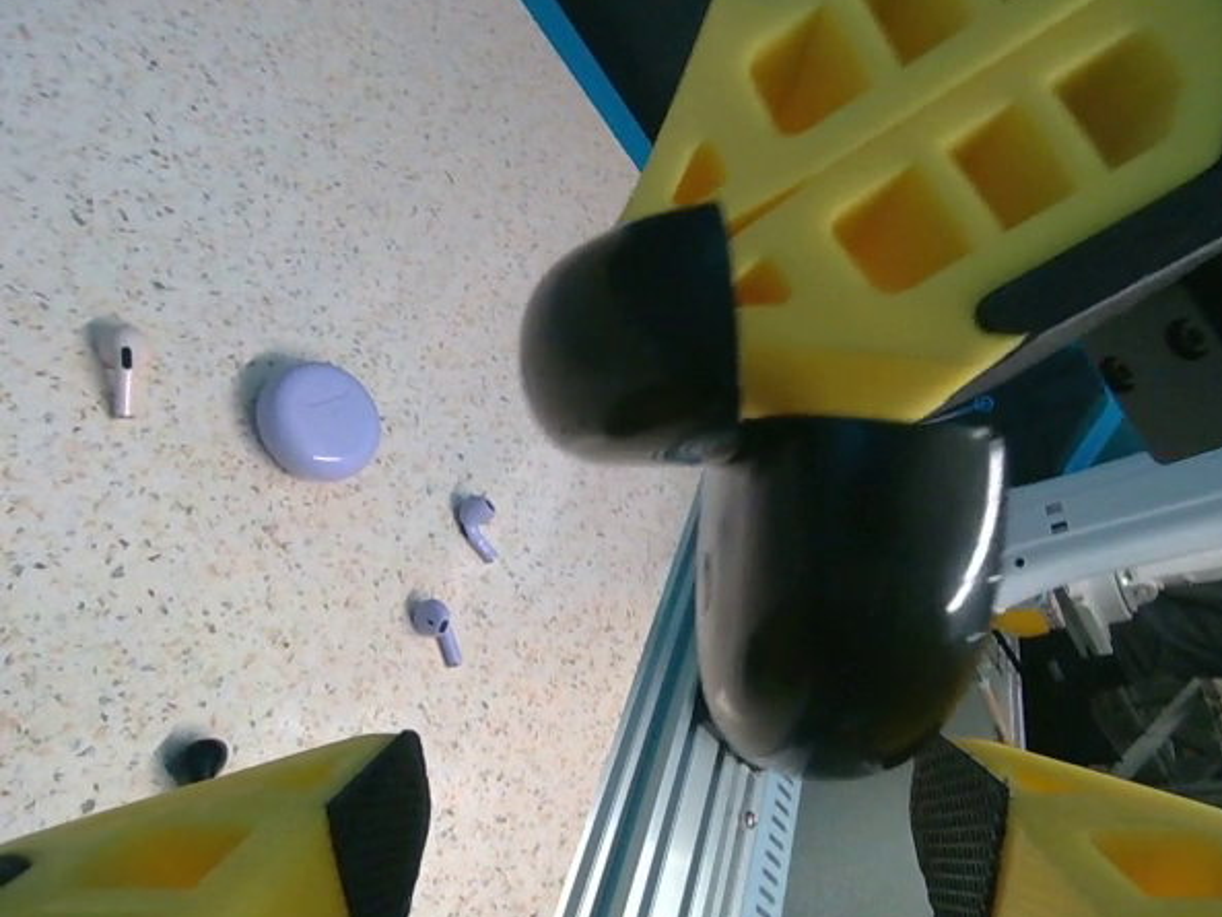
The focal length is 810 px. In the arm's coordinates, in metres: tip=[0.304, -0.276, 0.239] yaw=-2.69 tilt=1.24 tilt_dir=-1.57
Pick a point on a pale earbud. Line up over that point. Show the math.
Pale earbud: at (120, 349)
Where the gripper would land: (24, 880)
Offset right in the image: about -0.035 m, ignoring height (the point only appears right of the landing spot because of the viewpoint)
Offset up in the image: about 0.157 m
Image right, in the arm's axes = (cos(yaw), sin(yaw)) = (cos(-2.69), sin(-2.69)) = (-0.900, -0.436)
Image up, in the arm's axes = (-sin(yaw), cos(yaw)) = (0.436, -0.900)
Move = offset right * image right + offset up * image up = -0.035 * (-0.900, -0.436) + 0.157 * (0.436, -0.900) = (0.100, -0.126) m
New position = tip + move = (0.304, -0.276) + (0.100, -0.126) = (0.404, -0.402) m
Distance to move = sqrt(0.100^2 + (-0.126)^2) = 0.161 m
Already lined up (within 0.02 m)? 0.161 >= 0.02, so no
